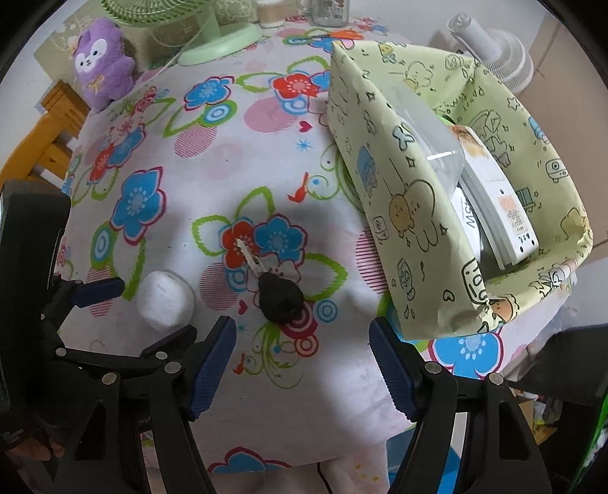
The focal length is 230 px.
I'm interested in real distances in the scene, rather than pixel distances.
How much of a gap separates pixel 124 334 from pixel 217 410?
0.116m

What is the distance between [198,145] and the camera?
8.41 inches

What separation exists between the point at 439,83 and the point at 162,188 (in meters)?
0.294

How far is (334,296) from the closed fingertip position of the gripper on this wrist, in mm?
46

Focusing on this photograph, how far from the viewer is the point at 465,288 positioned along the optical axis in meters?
0.071

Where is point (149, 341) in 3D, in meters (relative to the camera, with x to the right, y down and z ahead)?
(-0.136, 0.072, 0.168)

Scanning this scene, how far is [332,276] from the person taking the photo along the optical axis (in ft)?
0.565

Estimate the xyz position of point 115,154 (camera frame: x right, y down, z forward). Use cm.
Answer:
(-26.9, -15.3, 23.1)

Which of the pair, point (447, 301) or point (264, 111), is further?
point (264, 111)

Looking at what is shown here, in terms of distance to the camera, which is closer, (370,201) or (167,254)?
(370,201)

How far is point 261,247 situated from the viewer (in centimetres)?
18.1

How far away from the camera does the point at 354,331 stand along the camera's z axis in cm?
16.1

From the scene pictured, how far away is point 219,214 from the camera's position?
7.50 inches

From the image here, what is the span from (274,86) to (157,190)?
0.187 metres

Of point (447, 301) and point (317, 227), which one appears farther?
point (317, 227)

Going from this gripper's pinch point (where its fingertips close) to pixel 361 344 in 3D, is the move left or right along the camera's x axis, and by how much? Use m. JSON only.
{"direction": "right", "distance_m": 0.042}

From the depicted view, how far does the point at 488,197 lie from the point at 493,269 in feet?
0.179

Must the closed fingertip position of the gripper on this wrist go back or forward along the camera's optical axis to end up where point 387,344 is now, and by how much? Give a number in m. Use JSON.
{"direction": "back", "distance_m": 0.039}

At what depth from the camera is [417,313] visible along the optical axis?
114 mm

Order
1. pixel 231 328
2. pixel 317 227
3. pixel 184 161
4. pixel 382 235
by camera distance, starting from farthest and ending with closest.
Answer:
pixel 184 161, pixel 317 227, pixel 382 235, pixel 231 328

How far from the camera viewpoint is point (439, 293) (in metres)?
0.089

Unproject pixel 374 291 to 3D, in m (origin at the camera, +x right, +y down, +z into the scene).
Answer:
(0.054, 0.023, 0.167)

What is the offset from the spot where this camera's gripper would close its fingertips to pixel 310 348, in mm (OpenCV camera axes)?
(5, 27, 31)

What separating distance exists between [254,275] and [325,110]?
18.7 centimetres

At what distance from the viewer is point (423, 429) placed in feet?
0.150

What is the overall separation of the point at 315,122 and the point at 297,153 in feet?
0.154

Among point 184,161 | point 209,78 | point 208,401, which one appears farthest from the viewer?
point 209,78
